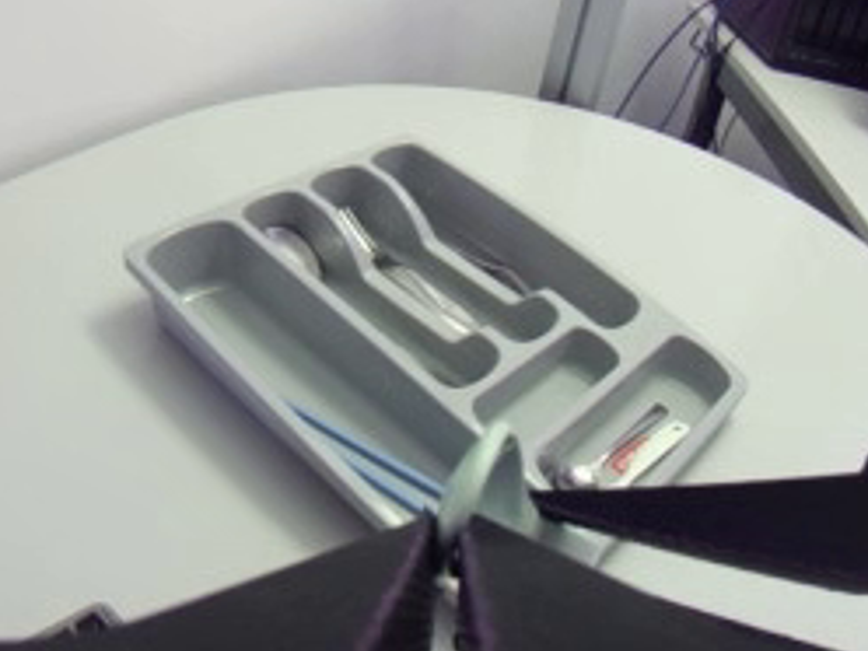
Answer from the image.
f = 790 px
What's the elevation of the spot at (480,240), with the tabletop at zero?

Its height is 1.5 cm.

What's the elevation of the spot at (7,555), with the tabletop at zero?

It's 0.0 cm up.

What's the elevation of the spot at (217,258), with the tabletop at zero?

It's 2.7 cm up.

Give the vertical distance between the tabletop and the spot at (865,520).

It's 30.4 cm up.

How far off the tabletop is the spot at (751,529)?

It's 29.5 cm up.

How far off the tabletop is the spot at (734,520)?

Its height is 29.4 cm.

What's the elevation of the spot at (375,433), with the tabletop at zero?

Its height is 0.0 cm.

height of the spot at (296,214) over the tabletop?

It's 4.0 cm up.

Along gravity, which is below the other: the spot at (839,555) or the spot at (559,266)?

It's the spot at (559,266).

